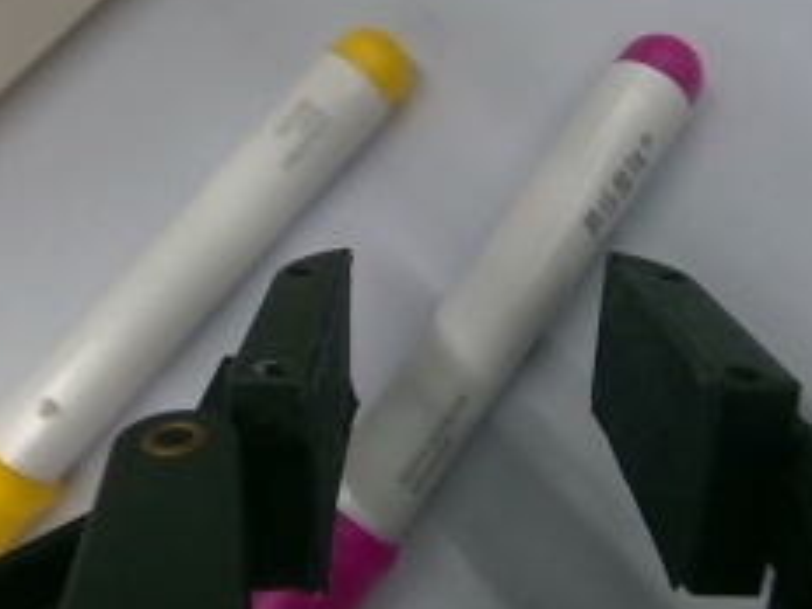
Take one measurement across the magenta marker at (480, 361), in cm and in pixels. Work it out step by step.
Physical size: about 1.4 cm
Endpoints: (432, 329), (507, 380)
Apparent size = sqrt((507 - 432)^2 + (380 - 329)^2) = 91 px
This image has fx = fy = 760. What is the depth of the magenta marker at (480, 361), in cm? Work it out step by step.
Depth = focal length * physical size / apparent size = 760 * 1.4 / 91 = 11.7 cm
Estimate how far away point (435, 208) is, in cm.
13.2
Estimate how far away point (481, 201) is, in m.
0.131
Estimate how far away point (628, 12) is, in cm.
13.9
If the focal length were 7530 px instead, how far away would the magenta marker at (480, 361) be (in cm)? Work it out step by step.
Depth = focal length * physical size / apparent size = 7530 * 1.4 / 91 = 115.8 cm
